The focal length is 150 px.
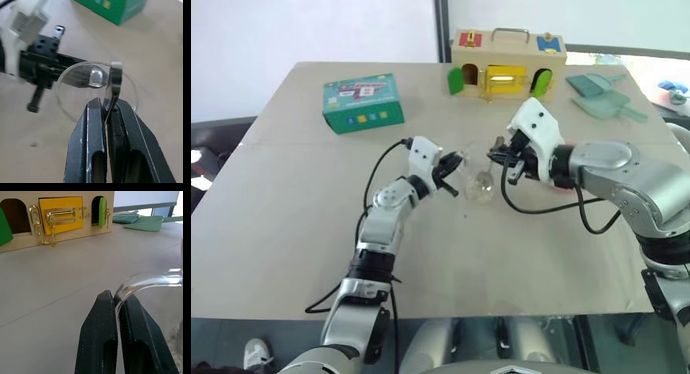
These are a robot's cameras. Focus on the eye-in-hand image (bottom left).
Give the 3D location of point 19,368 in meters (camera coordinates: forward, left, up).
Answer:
(0.127, 0.060, -0.072)

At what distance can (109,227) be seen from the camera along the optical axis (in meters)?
0.444

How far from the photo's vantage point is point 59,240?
37.5 cm

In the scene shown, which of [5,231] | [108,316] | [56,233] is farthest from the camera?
[56,233]

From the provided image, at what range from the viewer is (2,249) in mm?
319

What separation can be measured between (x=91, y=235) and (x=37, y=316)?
30.8 centimetres

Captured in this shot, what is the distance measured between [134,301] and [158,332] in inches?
0.78

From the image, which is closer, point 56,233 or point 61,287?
point 61,287

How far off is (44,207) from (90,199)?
119 mm

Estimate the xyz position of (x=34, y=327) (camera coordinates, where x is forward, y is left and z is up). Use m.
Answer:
(0.163, 0.061, -0.049)

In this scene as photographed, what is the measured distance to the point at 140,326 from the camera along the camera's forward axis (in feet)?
0.204

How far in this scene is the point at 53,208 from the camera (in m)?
0.327

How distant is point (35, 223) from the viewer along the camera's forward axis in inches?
12.77

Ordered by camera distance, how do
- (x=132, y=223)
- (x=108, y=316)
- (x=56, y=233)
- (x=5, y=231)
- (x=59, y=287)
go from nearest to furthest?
(x=108, y=316)
(x=59, y=287)
(x=5, y=231)
(x=56, y=233)
(x=132, y=223)

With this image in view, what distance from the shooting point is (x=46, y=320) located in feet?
0.564

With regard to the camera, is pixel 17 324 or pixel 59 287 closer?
pixel 17 324

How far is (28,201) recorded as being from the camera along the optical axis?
0.986 feet

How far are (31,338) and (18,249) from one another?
0.807 feet

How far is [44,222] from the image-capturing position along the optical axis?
329 mm

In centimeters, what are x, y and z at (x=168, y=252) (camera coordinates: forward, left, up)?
(33.5, -17.5, 6.9)

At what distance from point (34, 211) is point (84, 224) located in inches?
5.11
